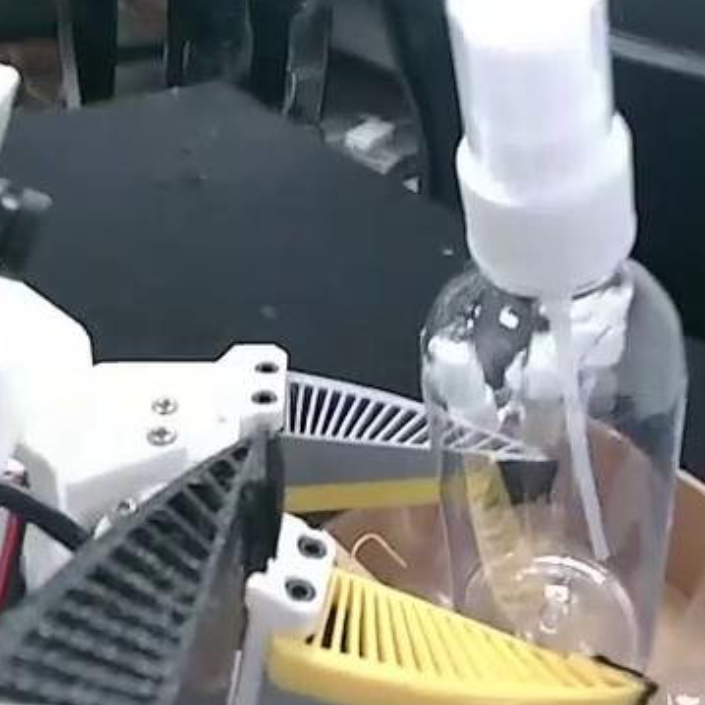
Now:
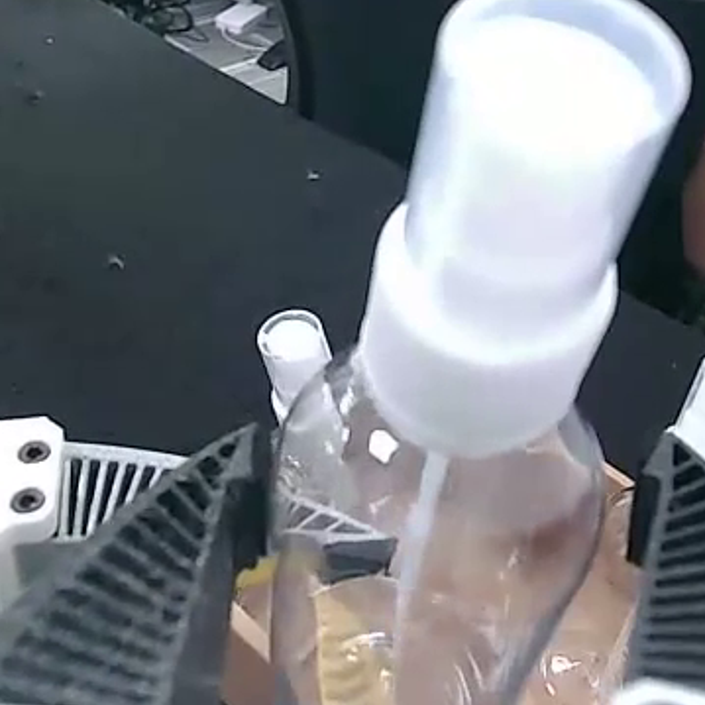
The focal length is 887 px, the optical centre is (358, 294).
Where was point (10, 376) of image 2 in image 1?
hidden
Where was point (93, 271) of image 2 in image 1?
[247, 324]
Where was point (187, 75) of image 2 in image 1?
[332, 164]
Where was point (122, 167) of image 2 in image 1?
[274, 239]
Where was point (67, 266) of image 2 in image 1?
[225, 318]
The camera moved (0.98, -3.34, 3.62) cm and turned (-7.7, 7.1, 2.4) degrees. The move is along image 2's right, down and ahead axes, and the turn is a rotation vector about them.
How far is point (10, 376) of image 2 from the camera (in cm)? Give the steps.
Same point in image 1: hidden, so can't triangulate
Depth by eye ≈ 38.5 cm
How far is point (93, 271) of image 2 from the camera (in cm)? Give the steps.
Same point in image 1: (247, 324)
Lens distortion: small
Without the rotation = (247, 324) rotated by (7.7, -7.1, -2.4) degrees = (131, 211)
Disparity in y = 211 - 271 = -60 px
Pixels from centre = 211 - 294 = -83 px
Depth = (focal length · move down - pixels from centre · move ahead) / disparity = (887 · (-3.34) - (-83) · 3.62) / (-60) = (-2962.58 - (-300.46)) / (-60) = -2662.12 / (-60) = 44.4 cm
